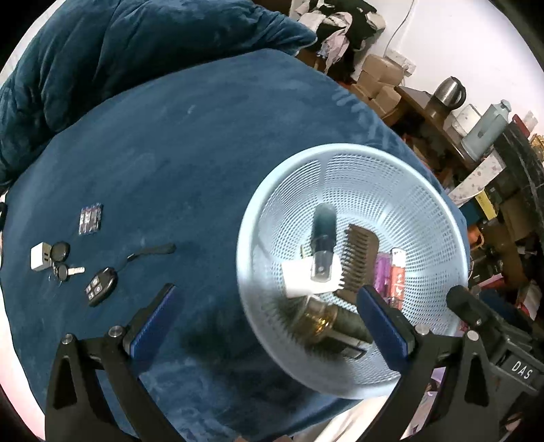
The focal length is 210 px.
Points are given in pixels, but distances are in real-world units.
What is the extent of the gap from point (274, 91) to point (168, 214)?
1.136 feet

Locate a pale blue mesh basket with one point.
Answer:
(258, 190)

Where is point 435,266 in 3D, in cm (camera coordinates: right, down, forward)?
(21.0, 5.0, 20.4)

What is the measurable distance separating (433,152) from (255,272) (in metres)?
1.29

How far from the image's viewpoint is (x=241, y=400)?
164mm

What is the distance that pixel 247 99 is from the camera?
0.38 metres

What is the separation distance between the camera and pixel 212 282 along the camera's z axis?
0.714ft

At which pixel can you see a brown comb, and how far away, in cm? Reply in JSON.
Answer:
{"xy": [360, 252], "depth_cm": 22.6}

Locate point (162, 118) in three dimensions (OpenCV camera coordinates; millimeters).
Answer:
(-219, -220, 342)

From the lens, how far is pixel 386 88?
98.7 centimetres

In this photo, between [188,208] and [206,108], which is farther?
[206,108]

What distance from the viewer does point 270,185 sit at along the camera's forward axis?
18.6 centimetres

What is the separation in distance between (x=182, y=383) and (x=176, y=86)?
59.0 cm

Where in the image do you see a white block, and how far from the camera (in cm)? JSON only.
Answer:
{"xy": [299, 279], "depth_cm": 21.0}

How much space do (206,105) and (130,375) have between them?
0.44 metres

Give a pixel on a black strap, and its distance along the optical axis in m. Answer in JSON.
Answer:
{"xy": [155, 250], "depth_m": 0.228}

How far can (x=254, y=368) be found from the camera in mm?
181

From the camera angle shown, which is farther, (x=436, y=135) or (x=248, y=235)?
(x=436, y=135)

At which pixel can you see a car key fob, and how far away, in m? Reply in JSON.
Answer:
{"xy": [100, 287], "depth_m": 0.191}

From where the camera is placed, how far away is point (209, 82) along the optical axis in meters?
0.41

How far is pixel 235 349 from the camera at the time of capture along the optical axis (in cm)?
18.8

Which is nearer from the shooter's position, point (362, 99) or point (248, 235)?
point (248, 235)

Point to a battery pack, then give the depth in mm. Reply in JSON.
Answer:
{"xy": [90, 218], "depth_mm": 235}
